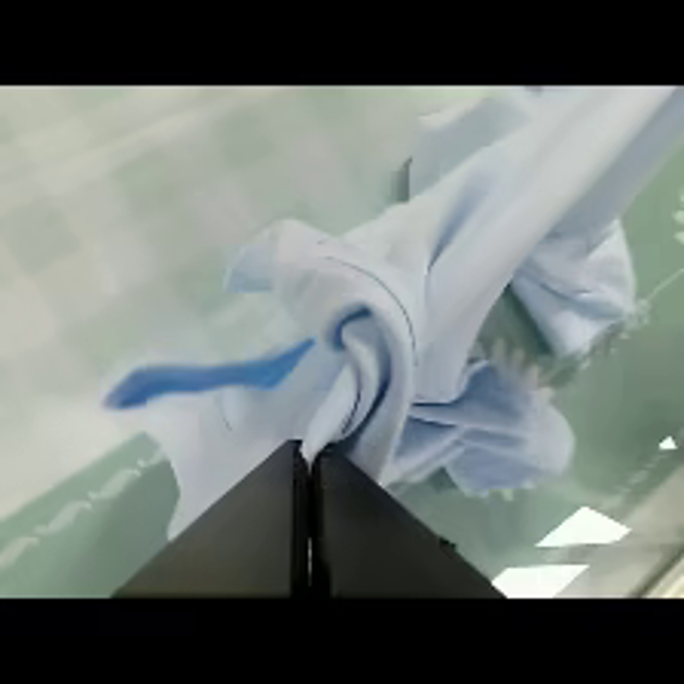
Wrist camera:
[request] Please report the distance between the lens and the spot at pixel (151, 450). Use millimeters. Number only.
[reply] 448
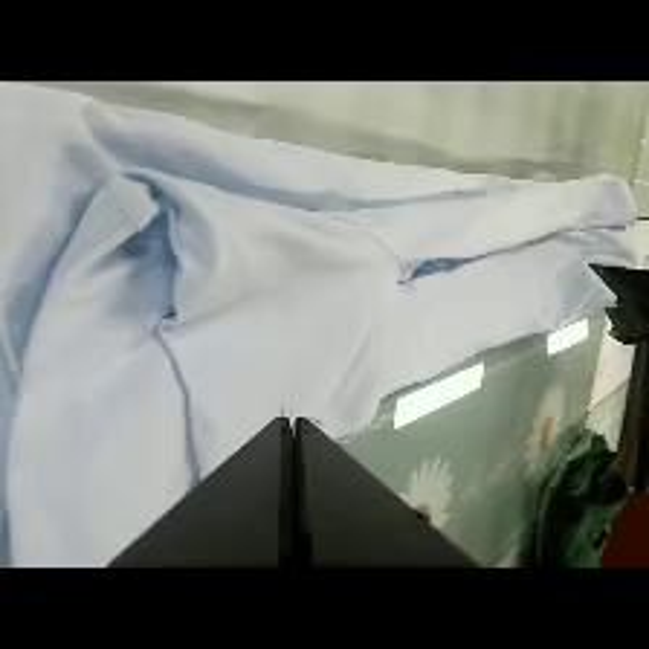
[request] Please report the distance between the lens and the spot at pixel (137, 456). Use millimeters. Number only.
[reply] 294
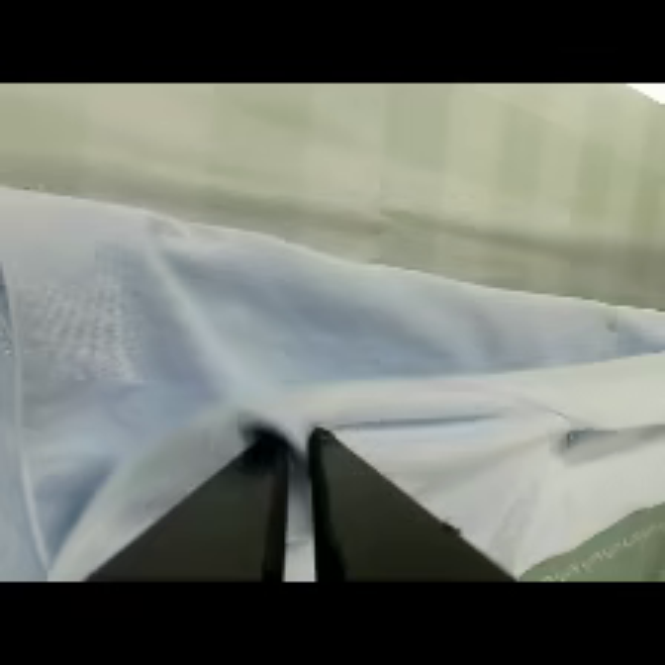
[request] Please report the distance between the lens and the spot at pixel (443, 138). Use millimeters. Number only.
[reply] 293
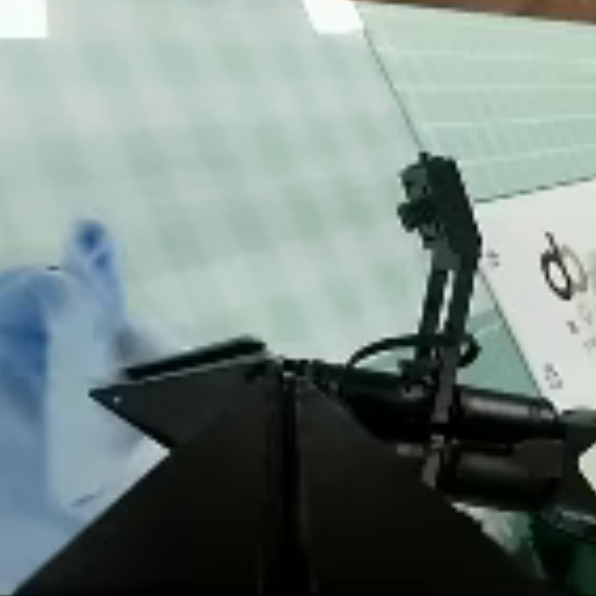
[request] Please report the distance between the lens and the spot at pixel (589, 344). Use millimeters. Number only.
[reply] 1115
